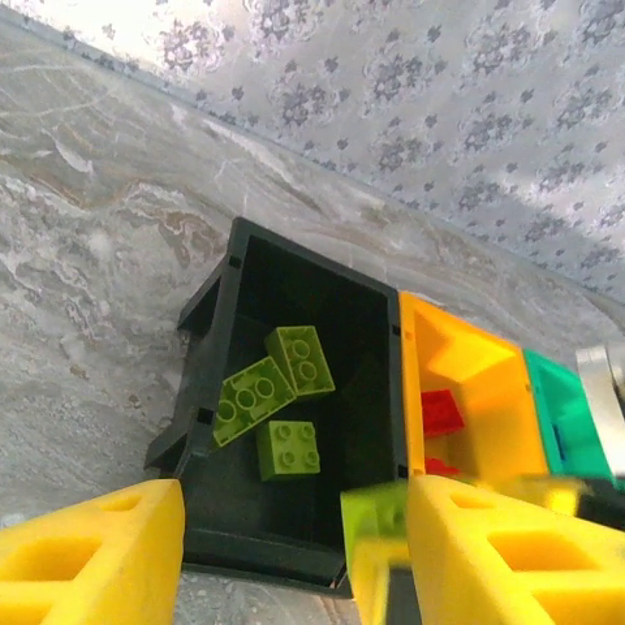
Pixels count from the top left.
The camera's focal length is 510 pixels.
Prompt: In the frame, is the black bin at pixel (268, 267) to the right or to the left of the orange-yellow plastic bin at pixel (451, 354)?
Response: left

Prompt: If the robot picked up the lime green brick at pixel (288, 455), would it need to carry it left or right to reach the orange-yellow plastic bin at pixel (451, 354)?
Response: right

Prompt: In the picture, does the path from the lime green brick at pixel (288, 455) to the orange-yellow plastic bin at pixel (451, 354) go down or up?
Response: up

